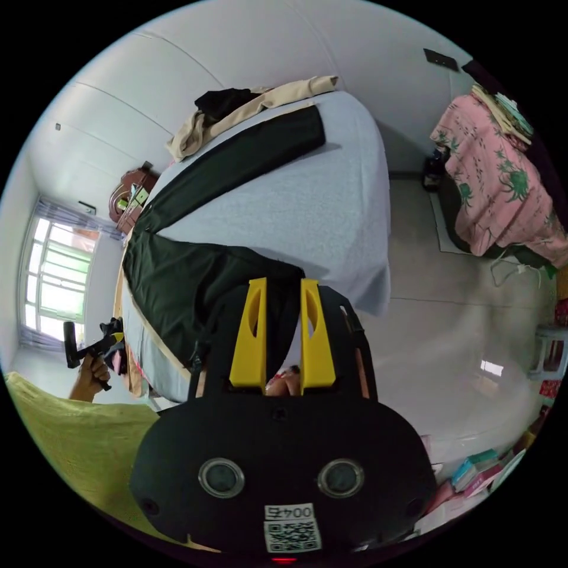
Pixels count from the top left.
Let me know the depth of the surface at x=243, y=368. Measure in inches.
around 2.5 in

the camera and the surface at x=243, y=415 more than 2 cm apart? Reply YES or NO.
YES

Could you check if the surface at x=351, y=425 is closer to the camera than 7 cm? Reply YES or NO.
YES

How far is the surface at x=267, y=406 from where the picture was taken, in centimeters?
around 4.7 cm

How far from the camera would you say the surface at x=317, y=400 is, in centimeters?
around 4.8 cm

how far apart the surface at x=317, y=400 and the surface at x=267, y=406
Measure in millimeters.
around 17 mm

